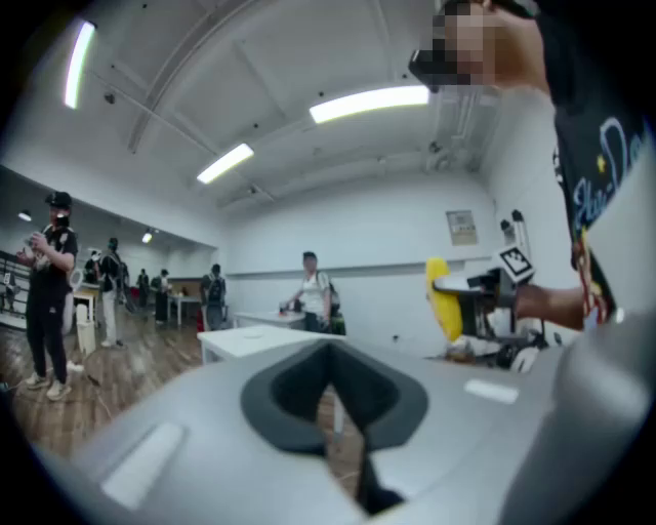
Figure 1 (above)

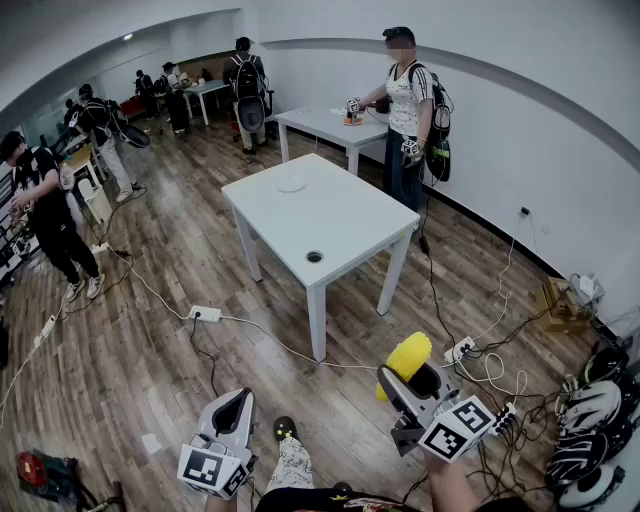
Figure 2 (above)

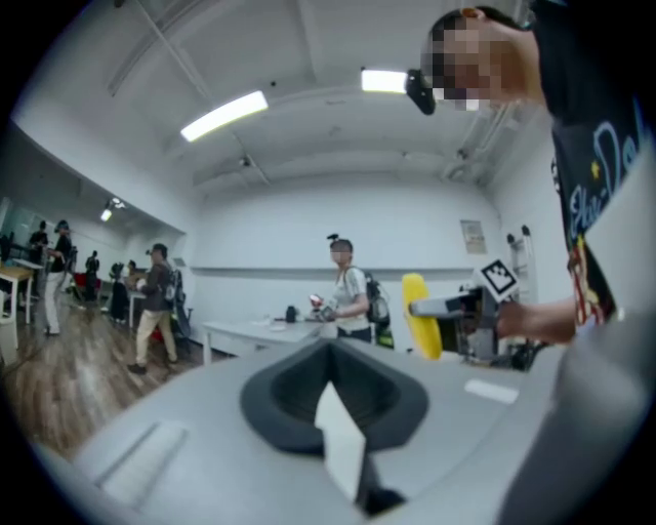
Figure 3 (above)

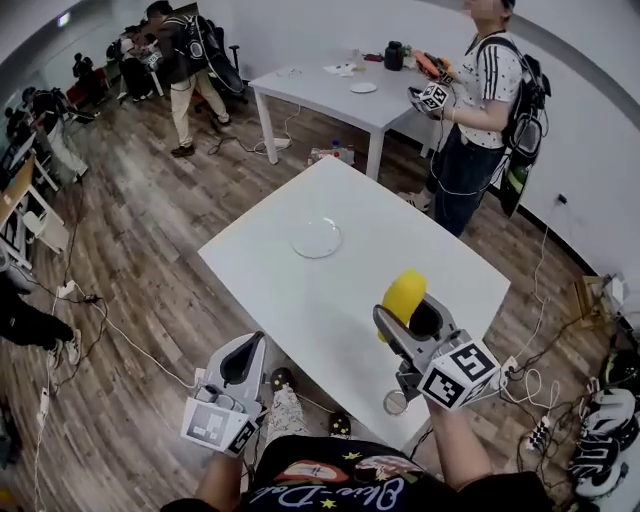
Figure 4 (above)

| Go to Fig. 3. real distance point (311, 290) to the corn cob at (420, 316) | 1.96 m |
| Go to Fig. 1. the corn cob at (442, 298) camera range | 0.22 m |
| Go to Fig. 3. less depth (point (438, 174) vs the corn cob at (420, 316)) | the corn cob at (420, 316) |
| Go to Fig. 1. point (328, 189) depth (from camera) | 2.79 m |
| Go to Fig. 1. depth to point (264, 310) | 2.95 m |
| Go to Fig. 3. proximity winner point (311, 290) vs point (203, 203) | point (311, 290) |
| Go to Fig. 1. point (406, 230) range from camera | 2.19 m |
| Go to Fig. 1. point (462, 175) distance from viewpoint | 1.96 m |
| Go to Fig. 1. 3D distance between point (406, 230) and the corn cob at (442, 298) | 2.26 m |
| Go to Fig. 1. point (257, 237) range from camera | 3.23 m |
